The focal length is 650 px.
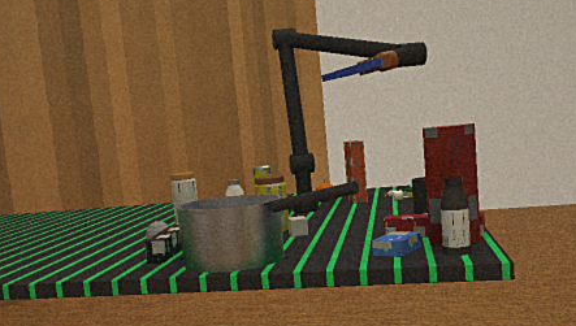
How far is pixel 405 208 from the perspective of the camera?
5.652ft

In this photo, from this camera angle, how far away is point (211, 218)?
1145mm

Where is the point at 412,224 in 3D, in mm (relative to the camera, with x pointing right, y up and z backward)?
(251, -124, -1324)

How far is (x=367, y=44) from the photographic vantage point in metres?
1.70

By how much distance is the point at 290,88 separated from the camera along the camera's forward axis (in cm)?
184.6

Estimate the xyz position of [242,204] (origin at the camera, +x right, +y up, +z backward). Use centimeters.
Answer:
(-9.4, -8.6, -133.5)

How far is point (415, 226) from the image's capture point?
132.3 centimetres

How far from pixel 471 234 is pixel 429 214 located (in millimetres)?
81

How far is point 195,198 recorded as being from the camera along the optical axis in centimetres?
165.3

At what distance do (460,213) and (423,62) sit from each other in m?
0.61

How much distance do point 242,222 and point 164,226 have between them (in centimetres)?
38.2

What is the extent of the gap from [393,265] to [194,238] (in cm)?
35.5

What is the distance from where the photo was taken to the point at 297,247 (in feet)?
4.34

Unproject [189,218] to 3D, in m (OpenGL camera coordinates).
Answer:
(-0.179, -0.102, -1.168)

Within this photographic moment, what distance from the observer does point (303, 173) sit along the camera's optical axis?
181.0 cm

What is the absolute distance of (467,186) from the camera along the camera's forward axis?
1.20m
